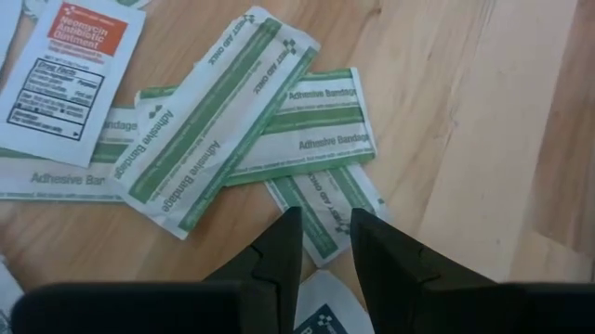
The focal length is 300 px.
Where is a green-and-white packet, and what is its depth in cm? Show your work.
Pixel: (174, 167)
Edges: (142, 212), (280, 21)
Apparent size = sqrt((280 - 142)**2 + (212 - 21)**2) = 236 px
Actual size ~ 9.0 cm
Distance from the camera = focal length * actual size / apparent size = 300 * 9.0 / 236 = 11.4 cm
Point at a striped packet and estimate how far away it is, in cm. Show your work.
Pixel: (317, 137)
Edges: (287, 93), (302, 173)
Apparent size = sqrt((302 - 287)**2 + (173 - 93)**2) = 81 px
Actual size ~ 3.2 cm
Distance from the camera = focal length * actual size / apparent size = 300 * 3.2 / 81 = 11.9 cm
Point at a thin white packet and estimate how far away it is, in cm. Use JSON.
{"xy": [65, 78], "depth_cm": 10.4}
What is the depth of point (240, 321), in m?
0.04
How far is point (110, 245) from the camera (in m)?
0.10
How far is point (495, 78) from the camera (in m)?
0.14
